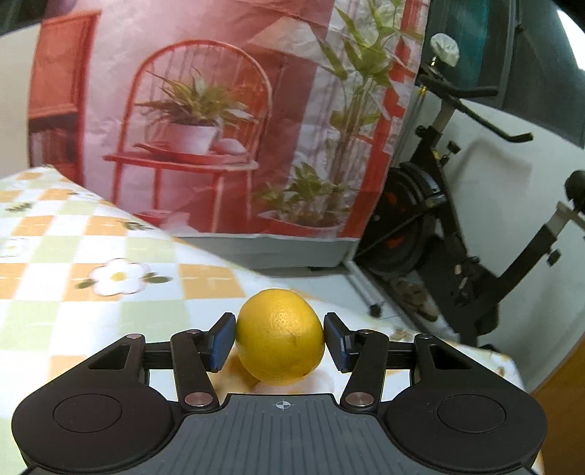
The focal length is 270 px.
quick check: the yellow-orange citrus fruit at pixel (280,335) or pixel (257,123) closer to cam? That's the yellow-orange citrus fruit at pixel (280,335).
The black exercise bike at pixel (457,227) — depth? Depth: 77.9 cm.
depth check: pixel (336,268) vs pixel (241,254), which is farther Pixel (336,268).
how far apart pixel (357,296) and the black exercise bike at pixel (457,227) roughly 49.5 cm
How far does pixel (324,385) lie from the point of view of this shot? Close to 16.9 cm.
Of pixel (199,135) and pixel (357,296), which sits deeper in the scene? The farther one is pixel (357,296).
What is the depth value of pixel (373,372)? 6.7 cm or so.
